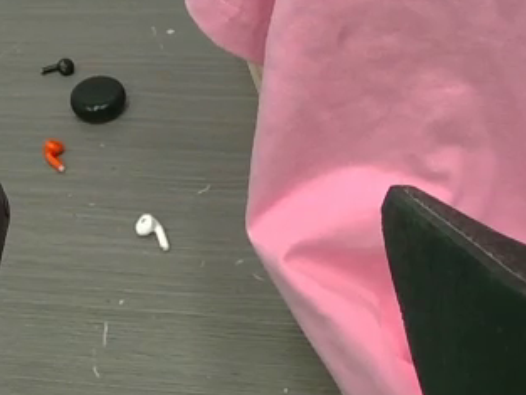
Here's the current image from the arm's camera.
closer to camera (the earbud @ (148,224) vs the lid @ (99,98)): earbud
